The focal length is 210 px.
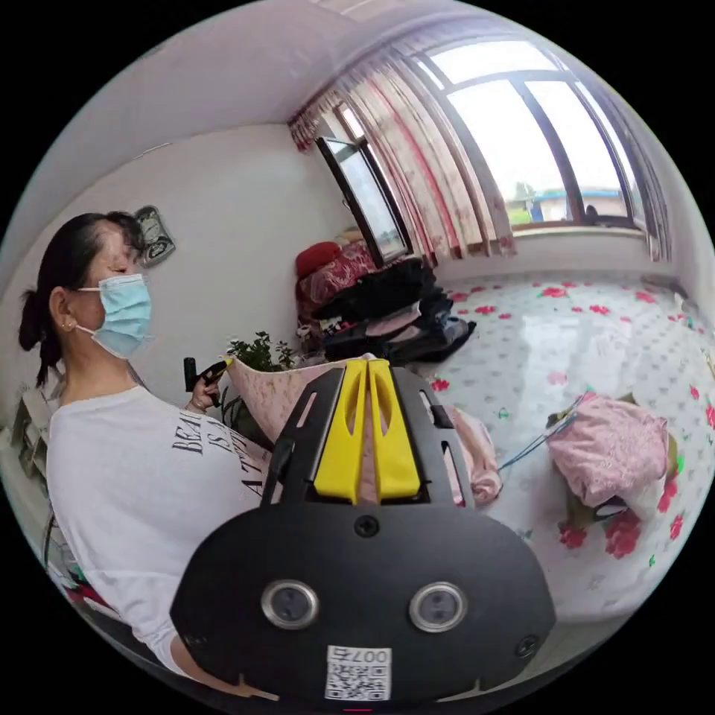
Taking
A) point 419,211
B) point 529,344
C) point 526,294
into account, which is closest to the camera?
point 529,344

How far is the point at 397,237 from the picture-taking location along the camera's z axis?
1.953m

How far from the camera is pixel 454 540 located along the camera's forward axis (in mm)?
38

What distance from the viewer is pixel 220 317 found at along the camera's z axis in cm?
144.8

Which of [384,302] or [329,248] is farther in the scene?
[329,248]

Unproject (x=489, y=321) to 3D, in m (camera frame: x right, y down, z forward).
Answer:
(0.772, -0.248, 1.063)

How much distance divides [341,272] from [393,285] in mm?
897

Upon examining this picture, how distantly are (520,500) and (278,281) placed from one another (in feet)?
6.760

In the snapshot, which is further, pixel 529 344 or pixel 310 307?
pixel 310 307

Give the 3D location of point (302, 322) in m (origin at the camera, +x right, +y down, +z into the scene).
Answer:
(-0.499, -0.375, 1.850)

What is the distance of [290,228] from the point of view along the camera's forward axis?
67.50 inches

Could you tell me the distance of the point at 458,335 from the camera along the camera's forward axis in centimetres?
88.9

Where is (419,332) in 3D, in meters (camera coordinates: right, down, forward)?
(0.288, -0.145, 0.932)

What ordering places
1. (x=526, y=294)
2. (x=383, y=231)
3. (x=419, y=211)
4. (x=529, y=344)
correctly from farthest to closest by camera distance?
(x=383, y=231) → (x=419, y=211) → (x=526, y=294) → (x=529, y=344)

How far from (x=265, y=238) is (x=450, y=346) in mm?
1779

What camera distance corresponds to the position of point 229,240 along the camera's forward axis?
4.575 feet

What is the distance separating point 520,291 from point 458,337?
86.2 cm

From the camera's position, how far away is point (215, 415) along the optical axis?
4.353 feet

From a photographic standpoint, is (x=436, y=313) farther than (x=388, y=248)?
No

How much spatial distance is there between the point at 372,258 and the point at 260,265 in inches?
39.59

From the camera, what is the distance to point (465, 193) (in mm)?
1198

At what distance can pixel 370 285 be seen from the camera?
88.7 centimetres

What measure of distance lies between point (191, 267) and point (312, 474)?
6.337 feet
